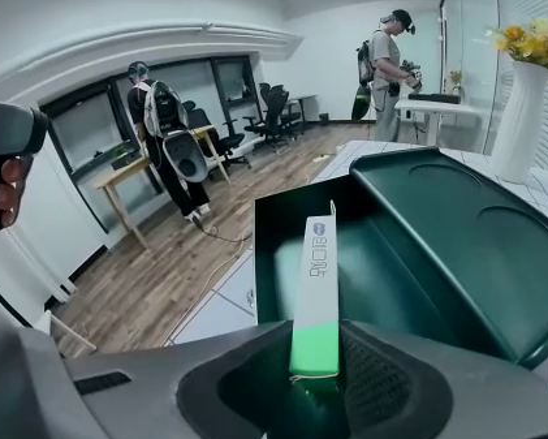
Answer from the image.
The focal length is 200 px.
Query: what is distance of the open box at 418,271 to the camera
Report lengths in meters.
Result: In this image, the depth of the open box at 418,271 is roughly 0.136 m.
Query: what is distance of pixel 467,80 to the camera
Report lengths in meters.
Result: In this image, the depth of pixel 467,80 is roughly 0.941 m.
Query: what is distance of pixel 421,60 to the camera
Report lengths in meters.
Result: In this image, the depth of pixel 421,60 is roughly 2.312 m.
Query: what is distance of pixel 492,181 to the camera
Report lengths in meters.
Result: In this image, the depth of pixel 492,181 is roughly 0.128 m.
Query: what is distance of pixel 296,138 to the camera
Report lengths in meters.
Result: In this image, the depth of pixel 296,138 is roughly 3.643 m.
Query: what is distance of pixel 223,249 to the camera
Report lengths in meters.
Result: In this image, the depth of pixel 223,249 is roughly 1.551 m.
